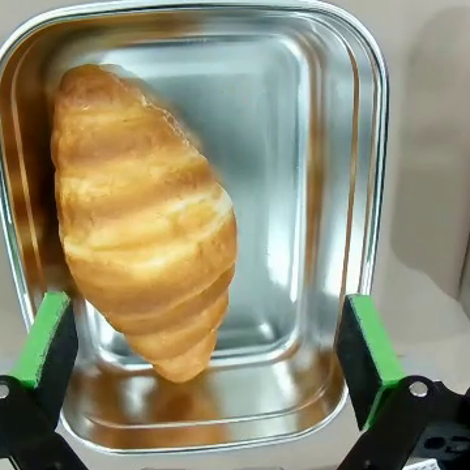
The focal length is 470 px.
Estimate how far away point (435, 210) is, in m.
0.22
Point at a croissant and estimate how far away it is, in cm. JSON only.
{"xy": [146, 217], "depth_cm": 16.4}
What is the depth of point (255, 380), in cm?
22.0
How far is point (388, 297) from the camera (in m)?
0.24
